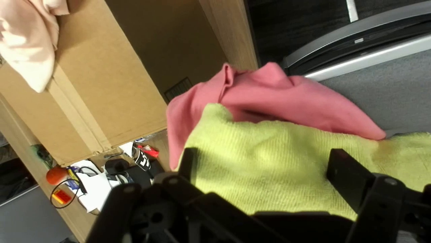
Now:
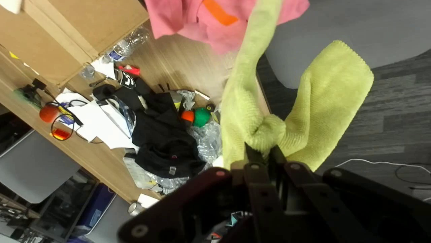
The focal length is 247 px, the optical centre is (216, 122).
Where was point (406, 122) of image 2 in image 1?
out of view
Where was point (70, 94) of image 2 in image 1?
[83, 161]
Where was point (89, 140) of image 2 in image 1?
[88, 210]
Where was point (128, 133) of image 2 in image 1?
hidden
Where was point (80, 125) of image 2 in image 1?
[84, 192]
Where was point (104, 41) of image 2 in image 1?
[120, 136]
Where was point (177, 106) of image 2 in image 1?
hidden
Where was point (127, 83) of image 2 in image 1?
[142, 163]
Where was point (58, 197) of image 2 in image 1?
out of view
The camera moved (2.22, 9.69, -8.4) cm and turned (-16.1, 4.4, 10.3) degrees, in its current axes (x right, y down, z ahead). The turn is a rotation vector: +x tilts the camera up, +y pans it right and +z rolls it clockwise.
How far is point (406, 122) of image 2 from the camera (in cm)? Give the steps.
In image 1: out of view, so can't triangulate
Estimated depth ≈ 164.2 cm
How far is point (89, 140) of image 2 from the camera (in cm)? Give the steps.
In image 1: (88, 210)
Lens distortion: small
Corrected for the turn = (88, 210) rotated by (16.1, -4.4, -10.3) degrees = (84, 161)
Disparity in y = 161 − 140 = 21 px
Pixels from centre = 161 − 122 = 39 px
Depth = (focal length × move down − pixels from centre × move ahead) / disparity = (247 × 9.69 − 39 × (-8.4)) / 21 = (2393.43 − (-327.6)) / 21 = 2721.03 / 21 = 129.6 cm
